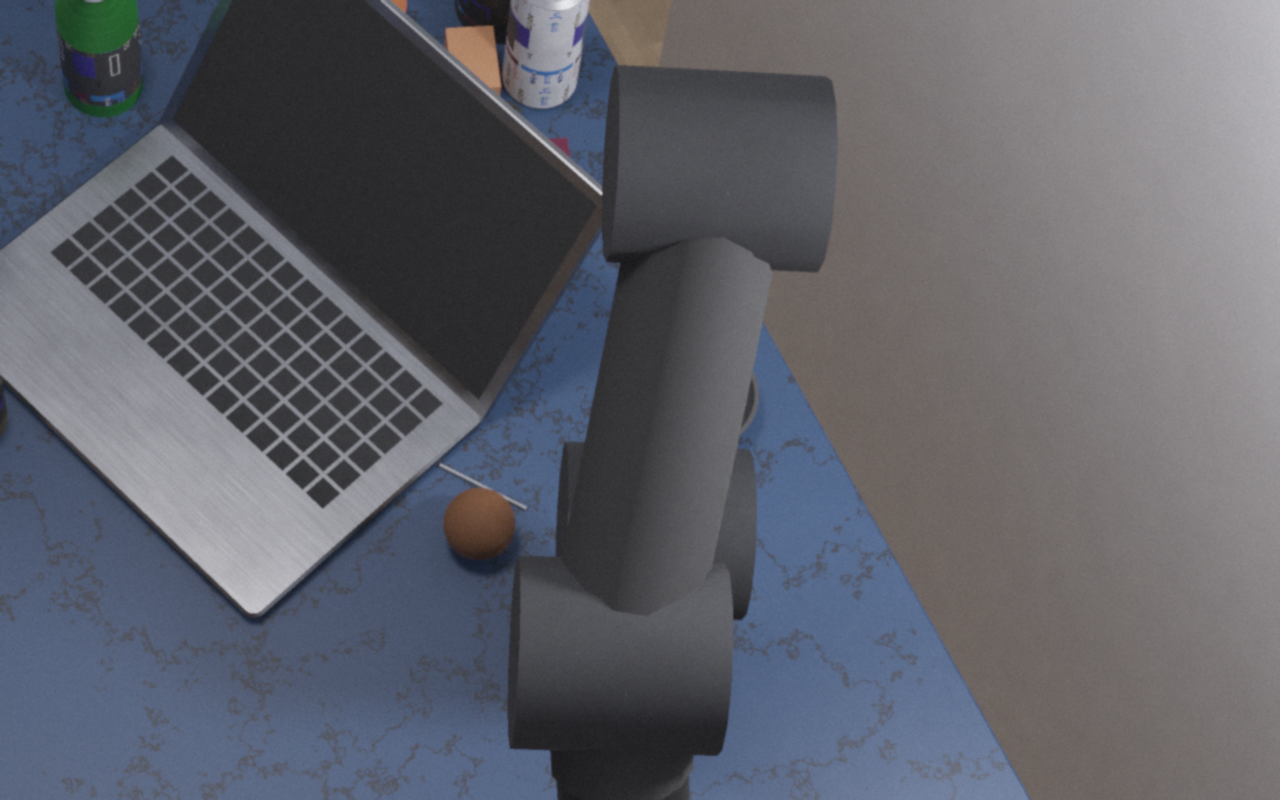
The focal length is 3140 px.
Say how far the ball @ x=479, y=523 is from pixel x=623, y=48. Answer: Best guess: 1.35 m.
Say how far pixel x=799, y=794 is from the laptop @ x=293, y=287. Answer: Best guess: 0.48 m.
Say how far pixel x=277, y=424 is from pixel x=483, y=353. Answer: Best guess: 0.14 m.
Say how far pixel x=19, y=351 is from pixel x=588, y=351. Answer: Best guess: 0.38 m.
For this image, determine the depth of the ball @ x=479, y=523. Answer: Around 2.02 m.
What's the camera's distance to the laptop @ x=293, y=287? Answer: 2.12 m from the camera.
